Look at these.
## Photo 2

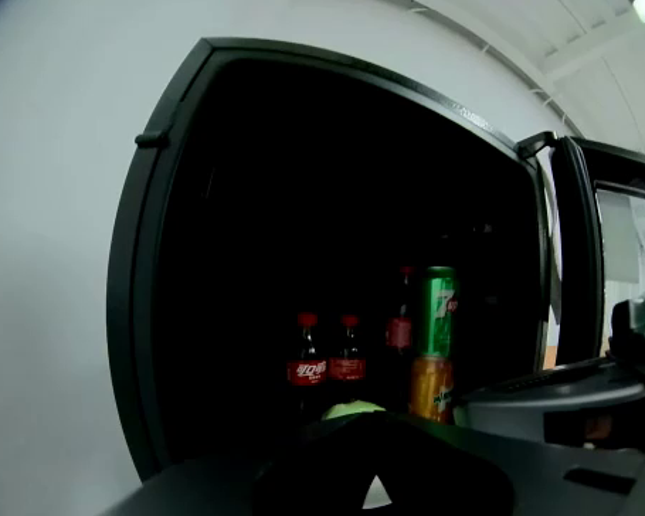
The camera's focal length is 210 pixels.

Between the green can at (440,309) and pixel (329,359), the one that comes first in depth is the green can at (440,309).
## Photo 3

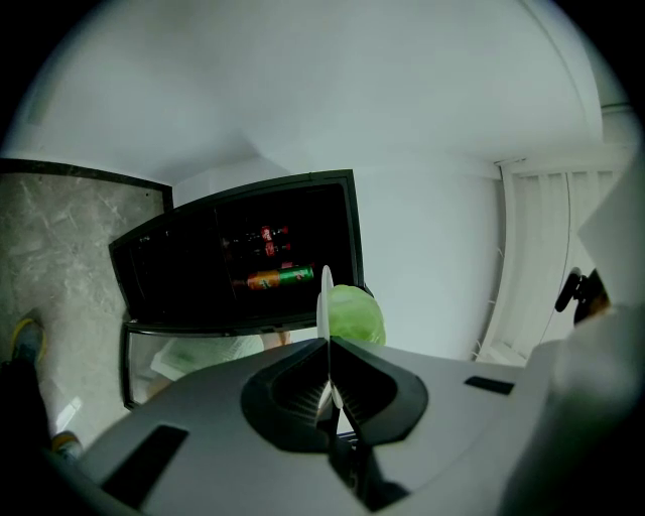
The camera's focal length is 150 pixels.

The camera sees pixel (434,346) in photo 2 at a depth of 225 millimeters.
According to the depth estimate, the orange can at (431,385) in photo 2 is 212 millimeters from the camera.
